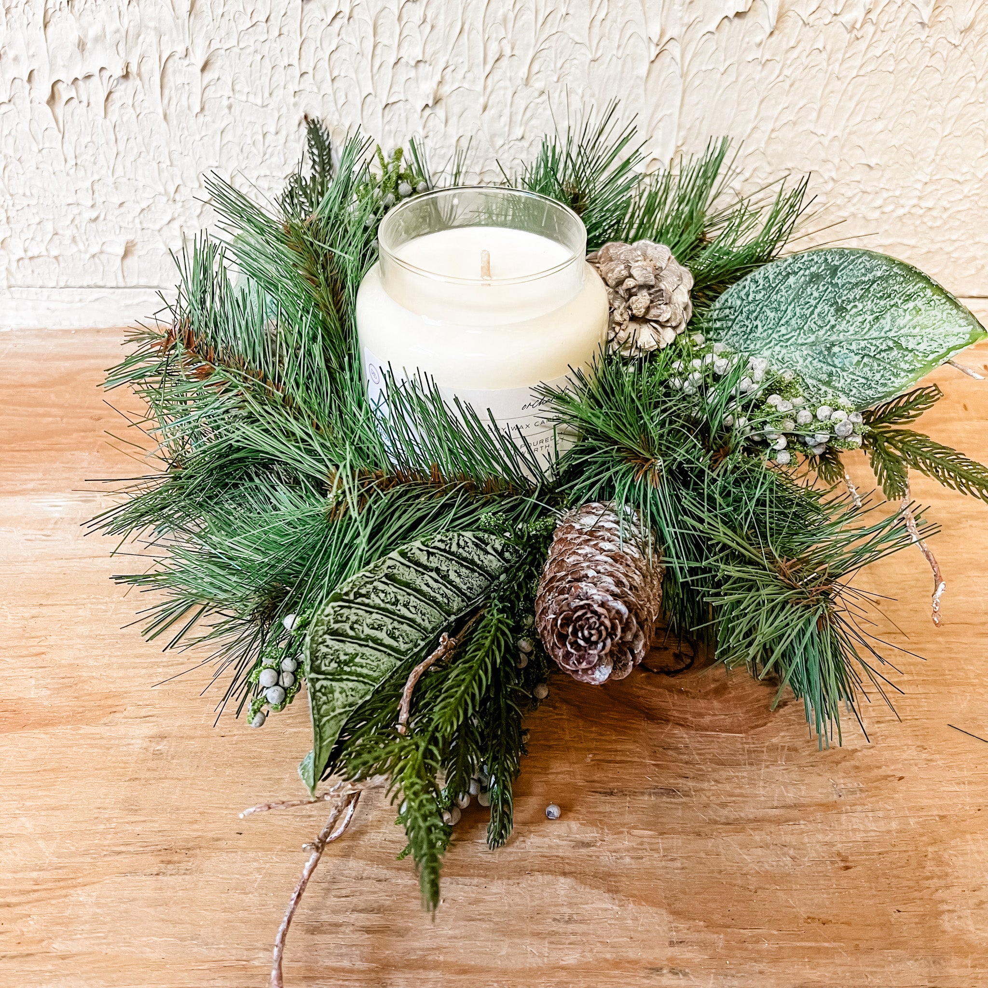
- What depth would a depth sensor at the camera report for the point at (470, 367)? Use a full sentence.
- From where the picture was taken, the point at (470, 367) is about 52.9 centimetres away.
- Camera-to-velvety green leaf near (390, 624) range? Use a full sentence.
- The distance from the camera to the velvety green leaf near (390, 624) is 48.5 centimetres.
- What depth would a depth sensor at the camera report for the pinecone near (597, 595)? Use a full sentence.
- From the viewpoint of this photo, the pinecone near (597, 595) is 48.8 centimetres away.
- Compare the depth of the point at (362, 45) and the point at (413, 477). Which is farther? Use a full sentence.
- Between the point at (362, 45) and the point at (413, 477), the greater distance from the camera belongs to the point at (362, 45).
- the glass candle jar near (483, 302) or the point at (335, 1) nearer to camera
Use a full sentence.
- In the depth comparison of the glass candle jar near (483, 302) and the point at (335, 1), the closer one is the glass candle jar near (483, 302).
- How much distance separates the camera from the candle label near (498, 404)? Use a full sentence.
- The camera sees the candle label near (498, 404) at a depth of 53.9 centimetres.
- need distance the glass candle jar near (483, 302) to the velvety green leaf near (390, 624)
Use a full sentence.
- The glass candle jar near (483, 302) and the velvety green leaf near (390, 624) sit about 13.5 centimetres from each other.
